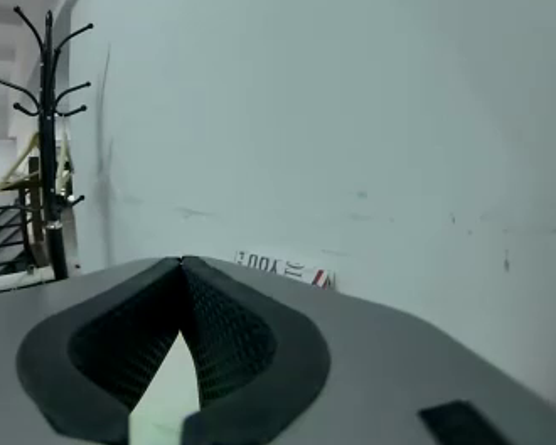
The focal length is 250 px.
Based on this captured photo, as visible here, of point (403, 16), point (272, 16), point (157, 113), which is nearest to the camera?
point (403, 16)

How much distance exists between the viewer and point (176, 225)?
2.065 ft

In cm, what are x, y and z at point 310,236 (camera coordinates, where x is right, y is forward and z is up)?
(5.3, 45.0, -2.3)

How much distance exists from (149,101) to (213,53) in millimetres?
270

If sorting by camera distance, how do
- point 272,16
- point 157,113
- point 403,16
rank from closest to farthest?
point 403,16 < point 272,16 < point 157,113

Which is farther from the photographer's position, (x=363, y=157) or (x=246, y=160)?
(x=246, y=160)

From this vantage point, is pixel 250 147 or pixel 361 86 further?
pixel 250 147

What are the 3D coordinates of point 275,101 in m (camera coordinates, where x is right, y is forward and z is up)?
(0.005, 0.415, 0.202)

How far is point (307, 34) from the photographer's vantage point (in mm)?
353

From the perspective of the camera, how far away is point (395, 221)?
38.1cm

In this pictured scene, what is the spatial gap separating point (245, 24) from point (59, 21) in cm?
163.3

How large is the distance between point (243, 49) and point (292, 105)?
154mm

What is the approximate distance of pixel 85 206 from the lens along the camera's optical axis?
0.983m

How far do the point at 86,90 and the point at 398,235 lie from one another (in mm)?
1207

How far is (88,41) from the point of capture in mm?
722

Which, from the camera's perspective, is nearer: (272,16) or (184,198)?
(272,16)

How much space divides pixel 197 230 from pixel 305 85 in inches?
15.41

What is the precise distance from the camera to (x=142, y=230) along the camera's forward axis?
0.724 meters

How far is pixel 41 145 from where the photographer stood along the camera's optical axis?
1.806ft

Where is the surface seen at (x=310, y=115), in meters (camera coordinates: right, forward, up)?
(0.059, 0.396, 0.163)

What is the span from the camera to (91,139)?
0.825 m

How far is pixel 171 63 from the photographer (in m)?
0.507

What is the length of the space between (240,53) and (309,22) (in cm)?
14.7
